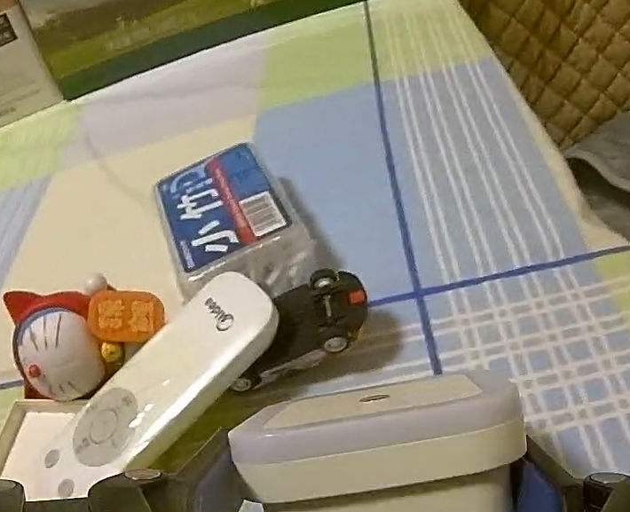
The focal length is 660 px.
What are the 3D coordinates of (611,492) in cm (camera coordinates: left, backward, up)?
(-4.3, -8.6, -3.4)

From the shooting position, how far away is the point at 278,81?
42.4 centimetres

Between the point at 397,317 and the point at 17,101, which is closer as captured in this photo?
the point at 397,317

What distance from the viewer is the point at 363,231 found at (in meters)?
0.299

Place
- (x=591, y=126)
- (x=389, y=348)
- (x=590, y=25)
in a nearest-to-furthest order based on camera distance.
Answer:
(x=389, y=348), (x=590, y=25), (x=591, y=126)

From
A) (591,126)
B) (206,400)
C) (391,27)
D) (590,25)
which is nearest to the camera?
(206,400)

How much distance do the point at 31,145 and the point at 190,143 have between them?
153mm

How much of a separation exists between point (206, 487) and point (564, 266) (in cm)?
19.4

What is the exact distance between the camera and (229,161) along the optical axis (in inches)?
12.26

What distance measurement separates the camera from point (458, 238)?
0.923 feet

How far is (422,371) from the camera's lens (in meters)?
0.237

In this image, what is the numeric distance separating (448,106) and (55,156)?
0.266 m

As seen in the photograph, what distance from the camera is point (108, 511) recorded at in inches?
3.34

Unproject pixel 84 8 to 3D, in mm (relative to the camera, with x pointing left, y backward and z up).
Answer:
(174, -452, 185)

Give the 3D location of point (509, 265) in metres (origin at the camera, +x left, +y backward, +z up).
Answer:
(-0.079, -0.263, -0.004)

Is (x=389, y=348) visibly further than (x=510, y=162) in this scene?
No

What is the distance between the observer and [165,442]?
8.70 inches

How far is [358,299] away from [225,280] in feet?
0.169

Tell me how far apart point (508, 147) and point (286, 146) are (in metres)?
0.122

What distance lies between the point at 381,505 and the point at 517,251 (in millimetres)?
175

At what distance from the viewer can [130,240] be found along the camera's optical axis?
340 mm

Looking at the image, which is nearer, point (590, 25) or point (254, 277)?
point (254, 277)

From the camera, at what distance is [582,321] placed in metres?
0.234
